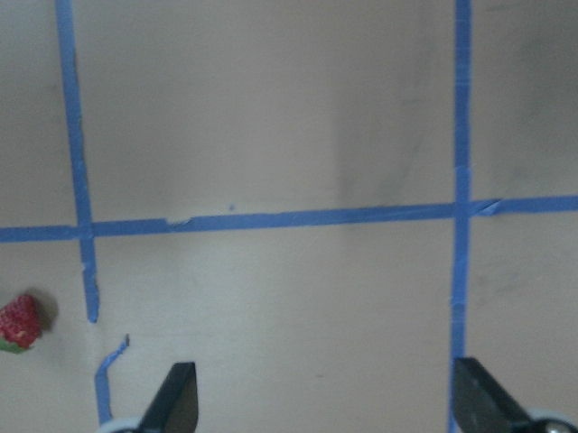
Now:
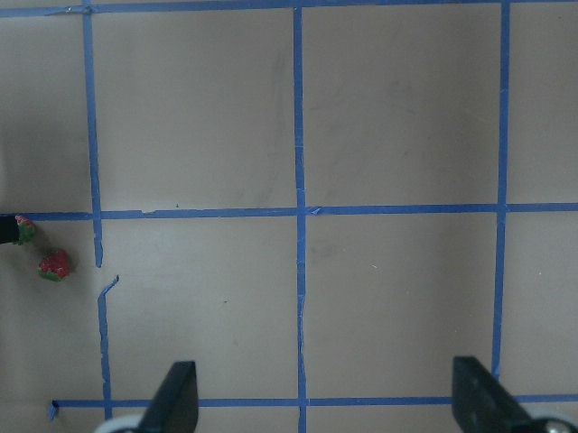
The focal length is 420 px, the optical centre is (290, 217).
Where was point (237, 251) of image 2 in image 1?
[342, 286]
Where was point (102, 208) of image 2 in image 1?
[95, 218]
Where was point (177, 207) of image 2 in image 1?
[231, 209]
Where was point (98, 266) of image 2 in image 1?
[93, 321]
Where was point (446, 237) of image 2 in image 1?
out of view
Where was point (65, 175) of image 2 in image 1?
[24, 159]
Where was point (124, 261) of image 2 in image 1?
[138, 310]
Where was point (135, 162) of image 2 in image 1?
[151, 130]
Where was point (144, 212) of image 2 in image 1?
[170, 222]
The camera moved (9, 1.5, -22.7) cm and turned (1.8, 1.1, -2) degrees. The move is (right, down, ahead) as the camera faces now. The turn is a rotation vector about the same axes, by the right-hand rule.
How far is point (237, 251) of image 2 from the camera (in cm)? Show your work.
Same point in image 1: (342, 286)
Lens distortion: small
Corrected for the turn = (342, 286) rotated by (-1.8, -1.1, 2) degrees = (331, 301)
Parallax in x = 331 - 237 = 94 px
Pixels from centre = 331 - 290 = 41 px
Depth = (focal length * move right - pixels from centre * move ahead) / parallax = (420 * 9 - 41 * (-22.7)) / 94 = (3780 - (-930.7)) / 94 = 4710.7 / 94 = 50.1 cm
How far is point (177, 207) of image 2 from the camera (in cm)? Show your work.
Same point in image 1: (231, 209)
Lens distortion: small
Corrected for the turn = (231, 209) rotated by (-1.8, -1.1, 2) degrees = (223, 220)
Parallax in x = 223 - 177 = 46 px
Pixels from centre = 223 - 290 = -67 px
Depth = (focal length * move right - pixels from centre * move ahead) / parallax = (420 * 9 - (-67) * (-22.7)) / 46 = (3780 - 1520.9) / 46 = 2259.1 / 46 = 49.1 cm
